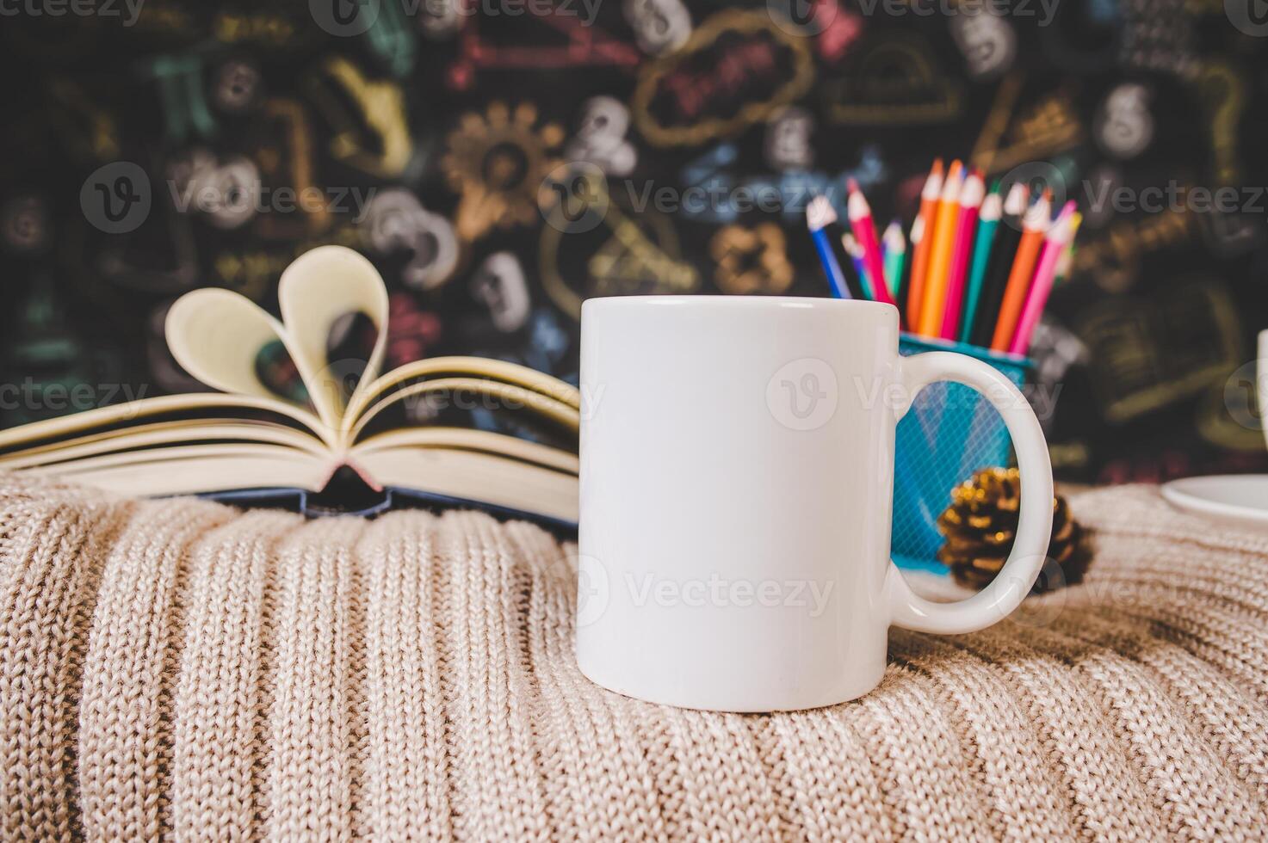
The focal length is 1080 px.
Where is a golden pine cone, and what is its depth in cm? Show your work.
Pixel: (998, 530)
Endpoints: (940, 515), (1091, 559)
Span in pixels = √((1091 - 940)² + (559 - 515)²) = 157 px
Actual span ≈ 5.9 cm
Distance = focal length × actual span / span in pixels = 1080 × 5.9 / 157 = 40.6 cm
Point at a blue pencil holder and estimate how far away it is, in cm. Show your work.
Pixel: (943, 450)
Endpoints: (903, 567), (976, 347)
Span in pixels = √((976 - 903)² + (567 - 347)²) = 232 px
Actual span ≈ 9.1 cm
Distance = focal length × actual span / span in pixels = 1080 × 9.1 / 232 = 42.4 cm
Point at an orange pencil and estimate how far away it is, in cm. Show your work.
Pixel: (941, 253)
Endpoints: (927, 336), (956, 161)
Span in pixels = √((956 - 927)² + (336 - 161)²) = 177 px
Actual span ≈ 7.0 cm
Distance = focal length × actual span / span in pixels = 1080 × 7.0 / 177 = 42.7 cm
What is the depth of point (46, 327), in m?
0.47
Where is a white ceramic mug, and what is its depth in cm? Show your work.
Pixel: (760, 497)
Endpoints: (627, 691), (893, 310)
Span in pixels = √((893 - 627)² + (691 - 310)²) = 465 px
Actual span ≈ 13.2 cm
Distance = focal length × actual span / span in pixels = 1080 × 13.2 / 465 = 30.7 cm
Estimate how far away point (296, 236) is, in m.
0.49
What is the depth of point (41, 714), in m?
0.30
